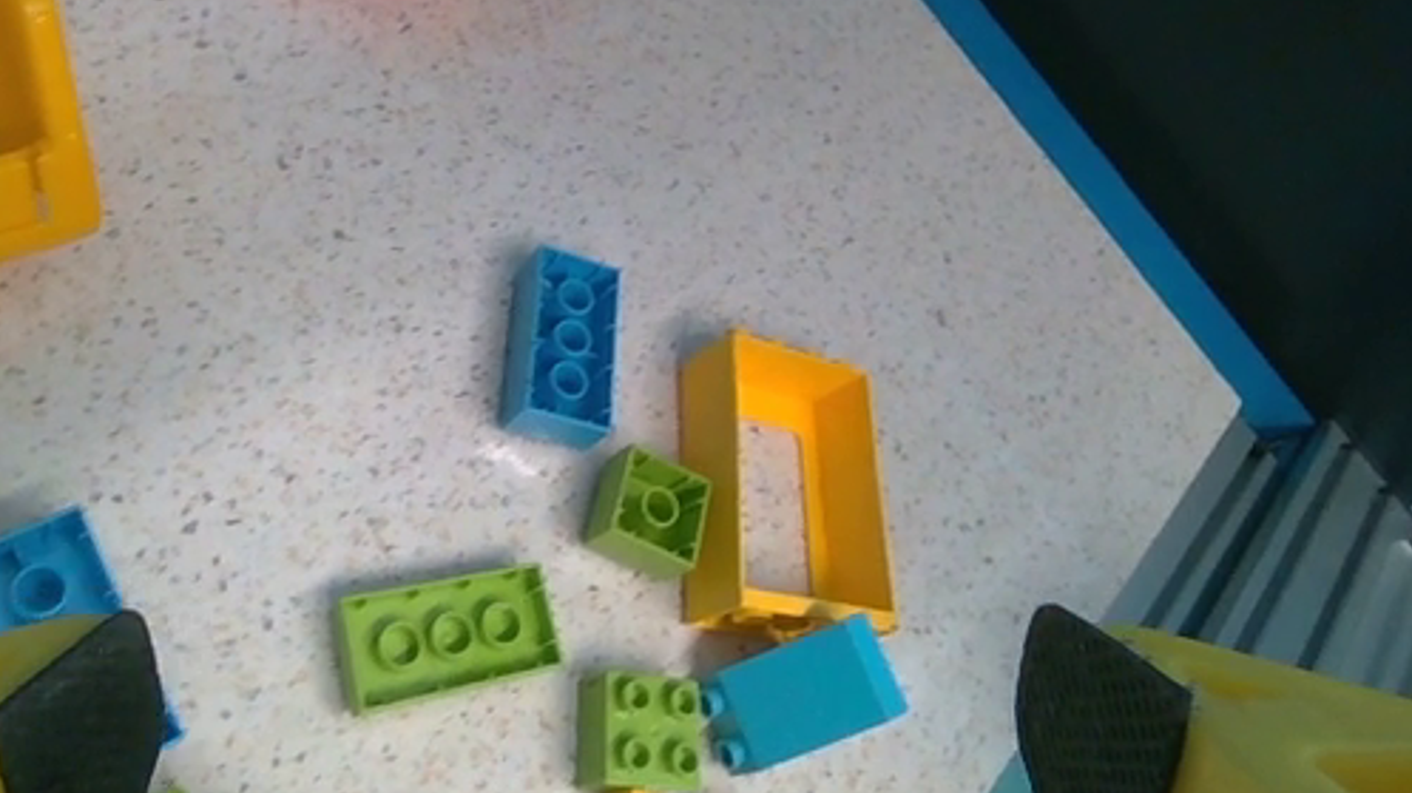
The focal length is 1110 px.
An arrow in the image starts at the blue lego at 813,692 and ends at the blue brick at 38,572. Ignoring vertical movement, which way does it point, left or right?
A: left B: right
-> A
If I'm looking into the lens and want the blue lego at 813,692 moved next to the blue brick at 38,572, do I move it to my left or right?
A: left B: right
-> B
